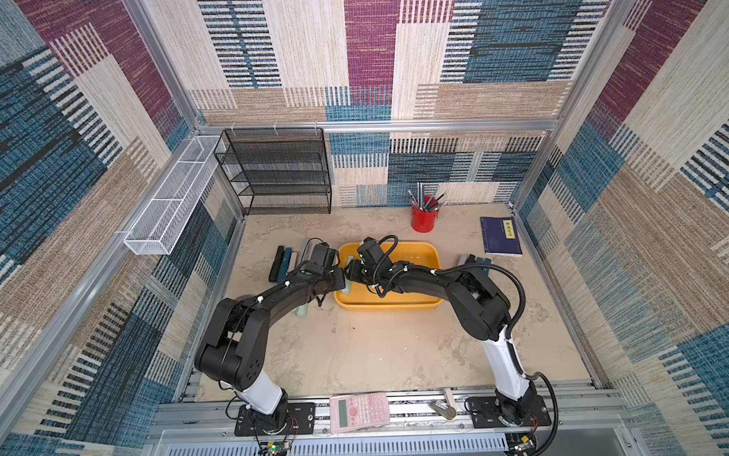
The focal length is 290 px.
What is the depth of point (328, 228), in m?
1.179
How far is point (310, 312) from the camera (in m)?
0.942
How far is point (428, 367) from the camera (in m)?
0.829
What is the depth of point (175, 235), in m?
0.708
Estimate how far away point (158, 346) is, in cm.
78.0
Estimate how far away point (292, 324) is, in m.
0.917
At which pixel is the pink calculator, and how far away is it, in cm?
(353, 410), 75.1 cm
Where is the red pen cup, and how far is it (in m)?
(422, 221), 1.115 m
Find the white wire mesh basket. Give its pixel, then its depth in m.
(154, 231), 0.711 m
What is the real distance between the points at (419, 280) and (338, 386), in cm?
39.7
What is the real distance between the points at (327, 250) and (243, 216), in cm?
66.2
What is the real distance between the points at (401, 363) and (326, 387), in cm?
22.3
